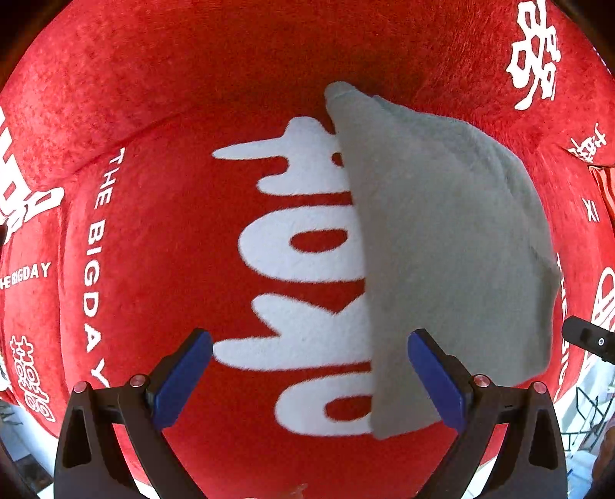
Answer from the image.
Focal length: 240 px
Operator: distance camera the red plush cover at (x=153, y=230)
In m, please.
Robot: Its depth is about 0.192 m.
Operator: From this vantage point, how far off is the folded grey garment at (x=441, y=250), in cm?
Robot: Depth: 14.6 cm.
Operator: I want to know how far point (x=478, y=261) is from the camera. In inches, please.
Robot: 5.6 in.
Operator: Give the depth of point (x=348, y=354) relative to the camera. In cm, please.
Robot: I'd say 16.5 cm.
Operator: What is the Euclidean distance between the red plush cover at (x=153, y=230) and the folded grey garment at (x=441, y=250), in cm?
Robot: Just about 24.7 cm.
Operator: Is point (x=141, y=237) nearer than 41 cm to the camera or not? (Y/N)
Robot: Y
